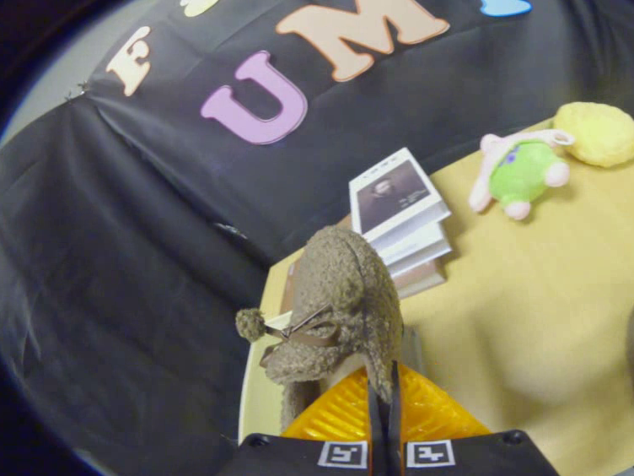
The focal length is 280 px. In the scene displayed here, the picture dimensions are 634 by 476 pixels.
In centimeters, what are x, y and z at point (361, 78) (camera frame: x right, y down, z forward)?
(8.4, -49.5, 62.7)

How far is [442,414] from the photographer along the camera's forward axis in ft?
0.252

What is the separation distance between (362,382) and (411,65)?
77.4cm

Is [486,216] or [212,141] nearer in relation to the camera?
[486,216]

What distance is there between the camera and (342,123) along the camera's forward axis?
0.740 metres

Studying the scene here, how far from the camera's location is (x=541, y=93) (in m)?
0.468

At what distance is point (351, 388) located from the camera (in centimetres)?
11.0

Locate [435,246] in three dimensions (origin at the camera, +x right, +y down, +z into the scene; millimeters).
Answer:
(177, 12, 389)

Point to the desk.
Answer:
(558, 325)

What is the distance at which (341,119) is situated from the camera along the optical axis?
73.2 cm

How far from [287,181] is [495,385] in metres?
0.872

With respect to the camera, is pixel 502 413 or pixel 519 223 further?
pixel 519 223

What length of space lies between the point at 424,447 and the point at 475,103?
32.45 inches

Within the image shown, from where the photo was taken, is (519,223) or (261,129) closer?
(519,223)

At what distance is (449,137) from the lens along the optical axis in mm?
686

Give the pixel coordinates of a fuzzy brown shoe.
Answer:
[339, 309]

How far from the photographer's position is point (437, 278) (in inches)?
15.93

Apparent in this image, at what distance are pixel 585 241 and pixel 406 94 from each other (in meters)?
0.607

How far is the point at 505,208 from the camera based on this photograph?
0.362m
